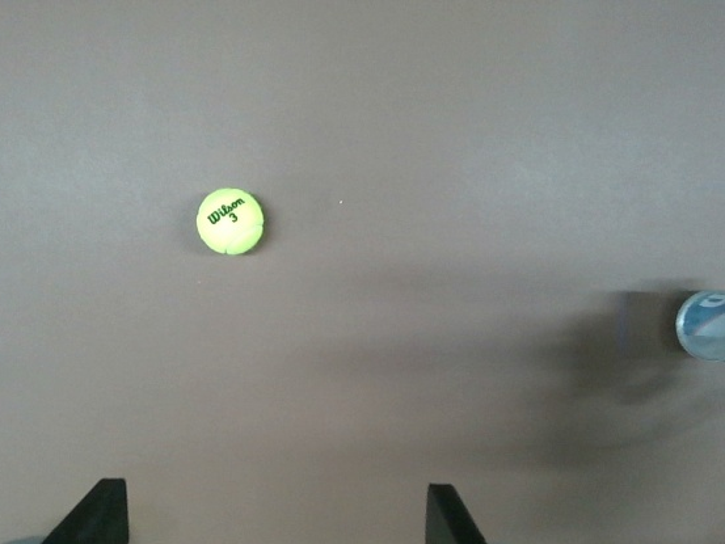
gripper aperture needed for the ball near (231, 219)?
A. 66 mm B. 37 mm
A
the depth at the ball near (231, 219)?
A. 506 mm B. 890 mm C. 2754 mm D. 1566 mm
A
